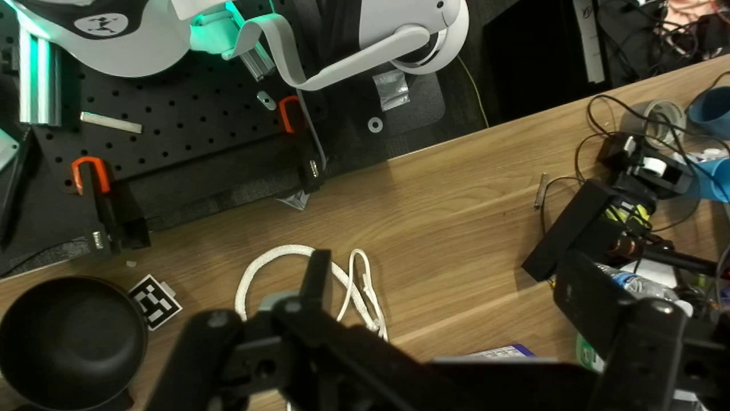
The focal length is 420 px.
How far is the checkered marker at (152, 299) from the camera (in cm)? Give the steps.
True size ≈ 6.7 cm
Opposite edges: (139, 282), (168, 319)
Apparent size = sqrt((168 - 139)^2 + (319 - 282)^2) = 47 px
Depth = focal length * true size / apparent size = 420 * 6.7 / 47 = 59.9 cm
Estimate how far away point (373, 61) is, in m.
0.380
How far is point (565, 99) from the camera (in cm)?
118.2
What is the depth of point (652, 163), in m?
0.709
